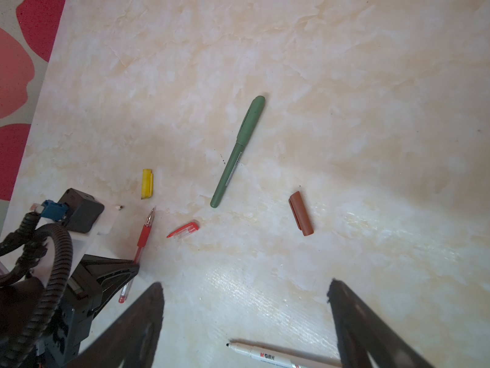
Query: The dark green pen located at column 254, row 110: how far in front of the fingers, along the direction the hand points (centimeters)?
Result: 19.1 cm
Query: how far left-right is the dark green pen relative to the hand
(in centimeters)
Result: 1.0 cm to the right
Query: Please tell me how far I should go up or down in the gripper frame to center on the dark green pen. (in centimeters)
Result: 4.5 cm up
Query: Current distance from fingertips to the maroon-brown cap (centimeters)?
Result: 13.5 cm
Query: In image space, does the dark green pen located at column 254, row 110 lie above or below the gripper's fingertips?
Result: above
